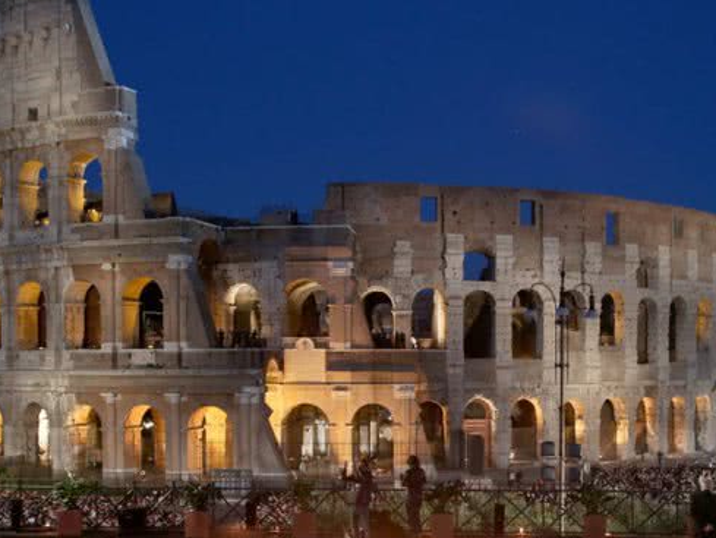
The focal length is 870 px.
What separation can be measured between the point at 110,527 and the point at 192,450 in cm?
1106

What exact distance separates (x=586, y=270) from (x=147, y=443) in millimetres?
19114

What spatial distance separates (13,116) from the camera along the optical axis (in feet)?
105

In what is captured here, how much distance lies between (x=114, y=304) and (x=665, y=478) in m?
18.4

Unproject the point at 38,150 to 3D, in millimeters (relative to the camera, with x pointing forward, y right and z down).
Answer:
(31397, -11476, -4259)

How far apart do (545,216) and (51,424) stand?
19.9 meters

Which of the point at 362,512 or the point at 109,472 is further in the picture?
the point at 109,472

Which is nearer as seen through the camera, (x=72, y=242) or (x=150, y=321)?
(x=72, y=242)

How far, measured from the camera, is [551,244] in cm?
3400

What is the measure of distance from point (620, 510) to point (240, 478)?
11415mm

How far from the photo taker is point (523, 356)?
121 feet

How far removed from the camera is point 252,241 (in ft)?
102

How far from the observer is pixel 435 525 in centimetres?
1551

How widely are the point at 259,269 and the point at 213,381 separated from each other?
4594 millimetres

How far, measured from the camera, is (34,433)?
32.6 metres

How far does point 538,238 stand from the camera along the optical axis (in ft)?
111

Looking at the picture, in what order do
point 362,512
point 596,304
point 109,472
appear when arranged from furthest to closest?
point 596,304
point 109,472
point 362,512

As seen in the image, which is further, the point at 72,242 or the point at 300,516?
the point at 72,242

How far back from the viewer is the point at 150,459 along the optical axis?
33.7 metres

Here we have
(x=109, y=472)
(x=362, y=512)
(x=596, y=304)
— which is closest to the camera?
(x=362, y=512)

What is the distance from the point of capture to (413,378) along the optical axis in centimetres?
2999

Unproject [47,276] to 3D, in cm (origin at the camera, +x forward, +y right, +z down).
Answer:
(3100, -1104, 27)

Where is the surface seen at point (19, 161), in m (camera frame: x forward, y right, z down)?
(31.81, -12.32, -3.89)
